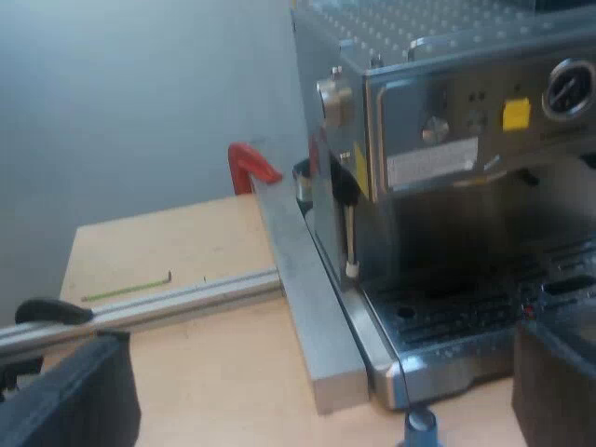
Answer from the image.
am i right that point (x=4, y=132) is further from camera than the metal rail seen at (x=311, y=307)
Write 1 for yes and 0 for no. 1
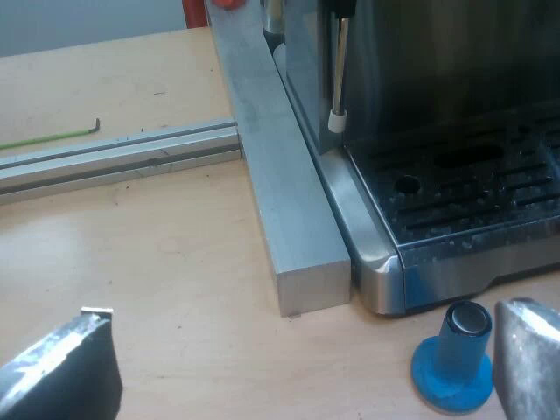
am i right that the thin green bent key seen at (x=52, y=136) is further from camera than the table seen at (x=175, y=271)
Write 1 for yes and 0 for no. 1
